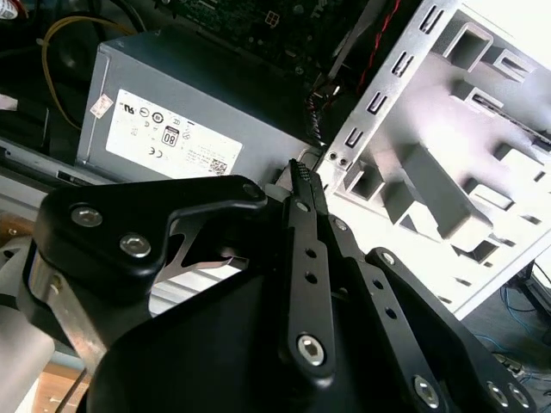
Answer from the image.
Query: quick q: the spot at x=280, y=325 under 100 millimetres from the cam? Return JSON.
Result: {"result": true}
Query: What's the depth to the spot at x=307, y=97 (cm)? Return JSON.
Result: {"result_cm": 30.3}
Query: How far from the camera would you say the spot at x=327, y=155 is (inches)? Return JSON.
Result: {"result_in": 7.8}
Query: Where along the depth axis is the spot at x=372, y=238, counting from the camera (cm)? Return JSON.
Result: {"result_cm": 43.9}
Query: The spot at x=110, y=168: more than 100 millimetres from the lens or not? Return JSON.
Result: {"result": true}
